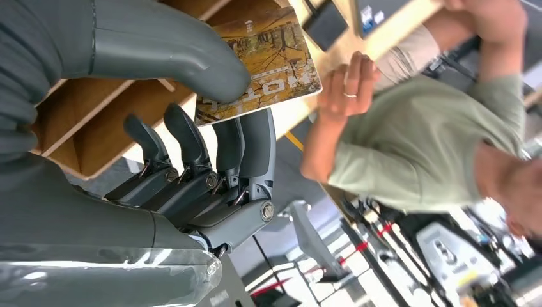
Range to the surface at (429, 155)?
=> Around 688 millimetres.
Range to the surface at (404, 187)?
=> Around 684 millimetres.
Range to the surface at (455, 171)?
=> Around 675 millimetres.
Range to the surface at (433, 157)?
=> Around 685 millimetres.
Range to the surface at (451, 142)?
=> Around 683 millimetres.
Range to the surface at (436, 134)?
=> Around 690 millimetres.
